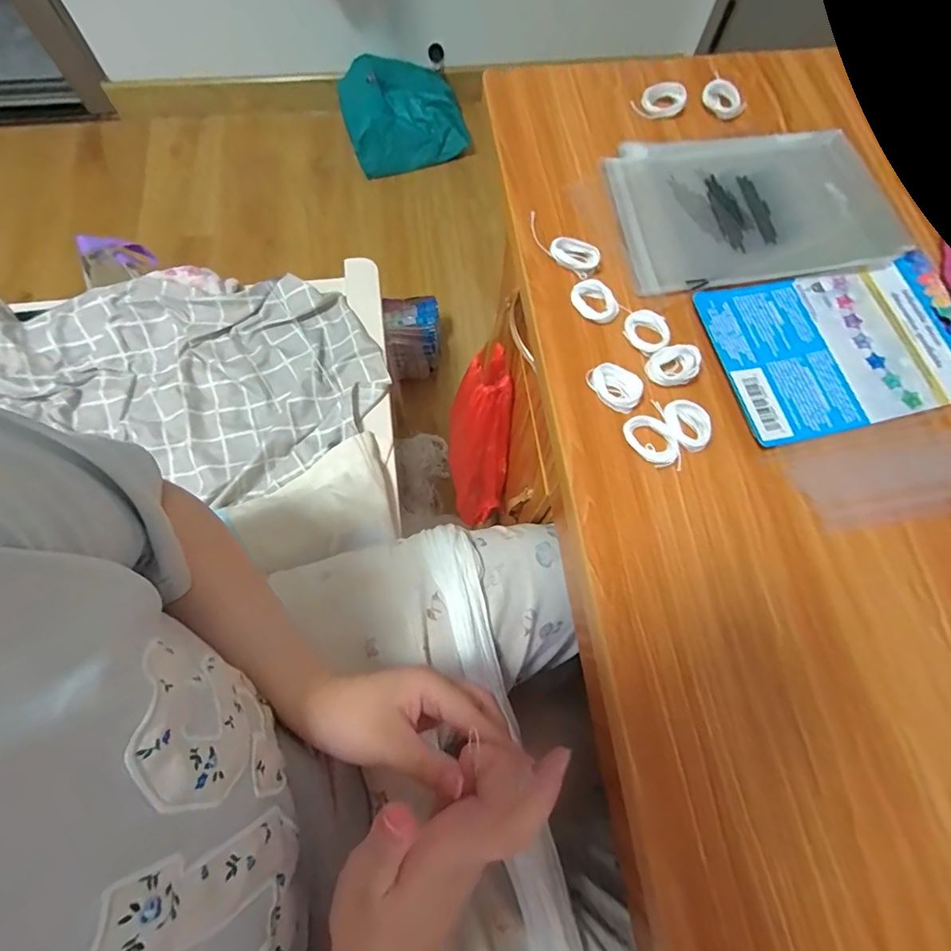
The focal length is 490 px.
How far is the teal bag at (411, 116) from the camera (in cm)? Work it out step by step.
Endpoints: (366, 54), (405, 173)
Actual size ≈ 34.8 cm
Size in the image = √((405 − 366)² + (173 − 54)²) = 125 px
Distance from the camera = focal length × actual size / size in the image = 490 × 34.8 / 125 = 136.4 cm
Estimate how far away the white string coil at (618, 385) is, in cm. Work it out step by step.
Endpoints: (590, 370), (639, 403)
Actual size ≈ 3.8 cm
Size in the image = √((639 − 590)² + (403 − 370)²) = 59 px
Distance from the camera = focal length × actual size / size in the image = 490 × 3.8 / 59 = 31.6 cm
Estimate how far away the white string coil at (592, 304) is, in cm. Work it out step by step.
Endpoints: (578, 281), (612, 321)
Actual size ≈ 3.6 cm
Size in the image = √((612 − 578)² + (321 − 281)²) = 52 px
Distance from the camera = focal length × actual size / size in the image = 490 × 3.6 / 52 = 33.9 cm
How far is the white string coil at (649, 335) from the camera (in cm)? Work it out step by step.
Endpoints: (623, 332), (670, 332)
Actual size ≈ 3.2 cm
Size in the image = 670 − 623 = 47 px
Distance from the camera = focal length × actual size / size in the image = 490 × 3.2 / 47 = 33.4 cm
